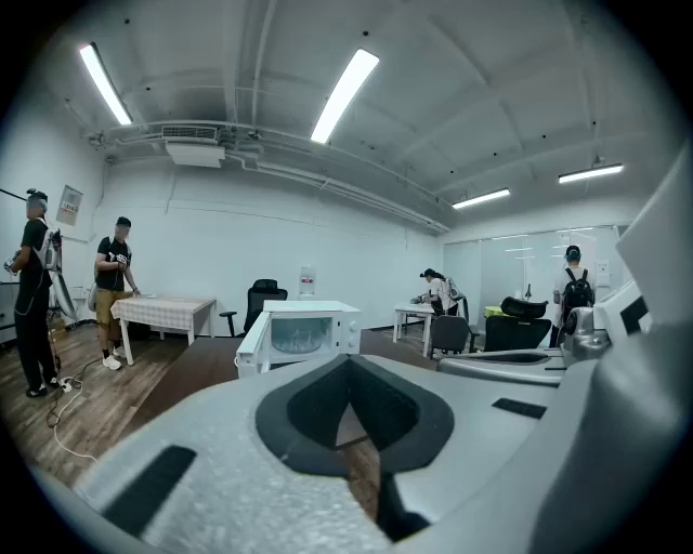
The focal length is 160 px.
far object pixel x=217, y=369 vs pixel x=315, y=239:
pixel x=315, y=239
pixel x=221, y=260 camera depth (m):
2.2
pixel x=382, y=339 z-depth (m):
1.1
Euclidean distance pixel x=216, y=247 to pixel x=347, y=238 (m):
2.3
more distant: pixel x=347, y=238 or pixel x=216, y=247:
pixel x=347, y=238
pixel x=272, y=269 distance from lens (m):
2.6
